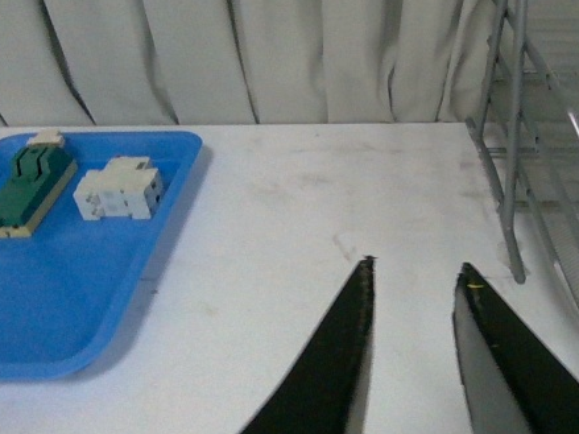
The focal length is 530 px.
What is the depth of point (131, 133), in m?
0.637
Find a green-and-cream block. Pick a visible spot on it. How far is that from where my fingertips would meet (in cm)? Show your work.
Where the fingertips would meet: at (405, 261), depth ~ 10.2 cm
Green-and-cream block: at (27, 193), depth ~ 53.9 cm
Ahead = object depth - fingertip depth = 53.9 - 10.2 = 43.7 cm
Right of the fingertips ~ -35.2 cm
Down from the fingertips ~ 2.3 cm
Straight-line distance = sqrt(ahead**2 + right**2 + down**2) = sqrt(43.7**2 + (-35.2)**2 + 2.3**2) = 56.2 cm
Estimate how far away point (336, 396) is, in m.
0.066
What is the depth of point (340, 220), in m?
0.542
